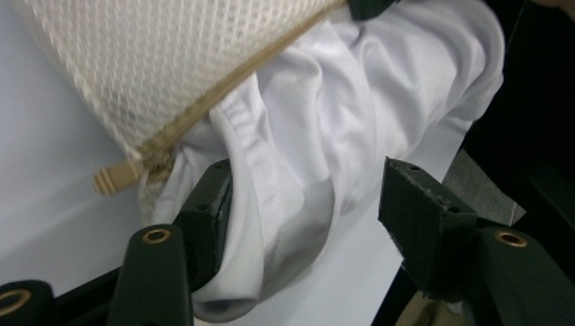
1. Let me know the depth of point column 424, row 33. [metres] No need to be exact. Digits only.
0.18
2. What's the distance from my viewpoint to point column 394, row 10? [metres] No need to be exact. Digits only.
0.18
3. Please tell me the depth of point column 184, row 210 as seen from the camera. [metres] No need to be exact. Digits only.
0.08
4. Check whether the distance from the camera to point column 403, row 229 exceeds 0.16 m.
No.
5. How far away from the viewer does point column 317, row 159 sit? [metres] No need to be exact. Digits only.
0.12
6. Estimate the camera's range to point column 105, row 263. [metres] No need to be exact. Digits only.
0.15
